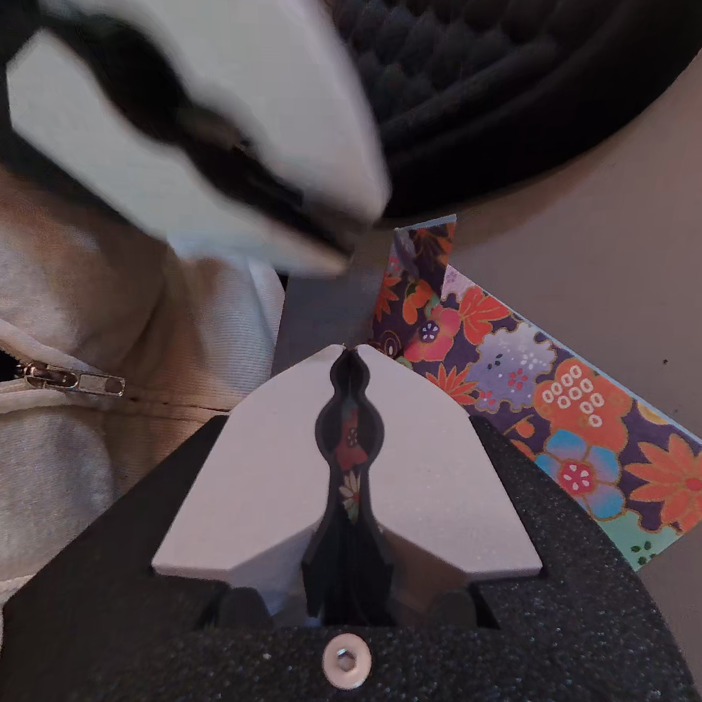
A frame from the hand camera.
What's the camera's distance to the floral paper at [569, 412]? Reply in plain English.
The estimated depth of the floral paper at [569, 412] from the camera is 3.9in.
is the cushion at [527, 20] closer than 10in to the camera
Yep.
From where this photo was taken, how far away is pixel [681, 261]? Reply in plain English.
The camera is separated from pixel [681, 261] by 3.5in.
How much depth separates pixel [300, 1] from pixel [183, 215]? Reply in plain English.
Taking pixel [300, 1] as the reference, pixel [183, 215] is farther away by 0.9in.
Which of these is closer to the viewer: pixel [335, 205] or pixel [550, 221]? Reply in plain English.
Between pixel [550, 221] and pixel [335, 205], the nearer to the camera turns out to be pixel [335, 205].
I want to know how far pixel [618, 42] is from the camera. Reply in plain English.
Pixel [618, 42] has a depth from the camera of 3.7in.
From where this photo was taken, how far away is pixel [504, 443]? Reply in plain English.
The camera depth at pixel [504, 443] is 3.4in.
